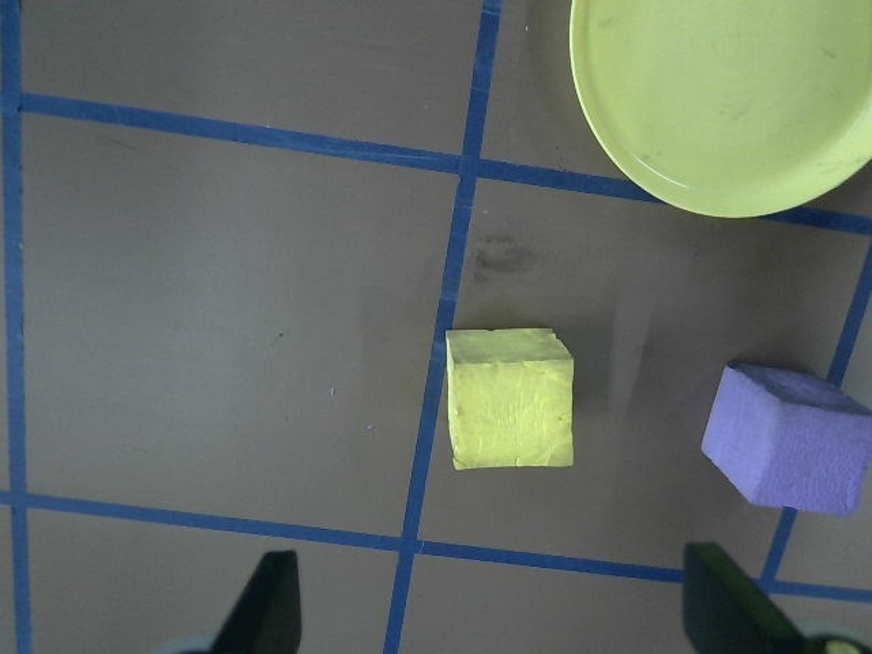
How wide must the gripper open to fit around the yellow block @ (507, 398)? Looks like 0.063 m.
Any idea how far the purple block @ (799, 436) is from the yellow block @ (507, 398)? roughly 0.150 m
